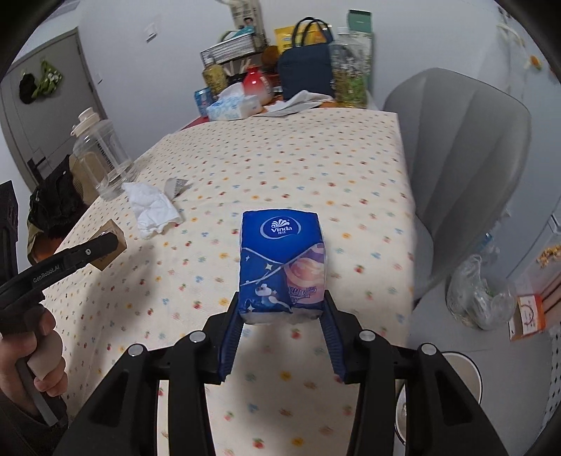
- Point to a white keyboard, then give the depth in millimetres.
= Not in view.
